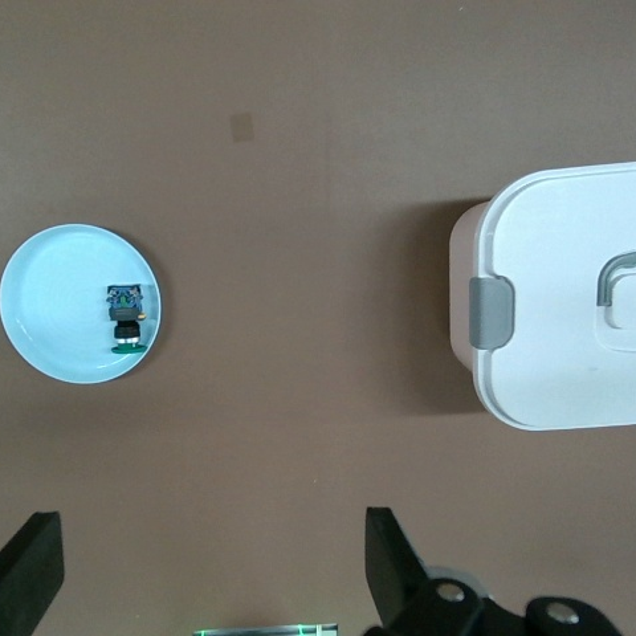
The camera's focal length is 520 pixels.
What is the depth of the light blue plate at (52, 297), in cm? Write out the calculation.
Physical span ~ 18.3 cm
Edges: (80, 224), (80, 382)
Span in the image = 382 - 224 = 158 px
Depth = focal length * physical span / span in the image = 520 * 18.3 / 158 = 60.2 cm
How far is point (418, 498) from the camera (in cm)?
65.3
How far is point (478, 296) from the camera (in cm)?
45.0
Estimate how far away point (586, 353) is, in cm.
45.7
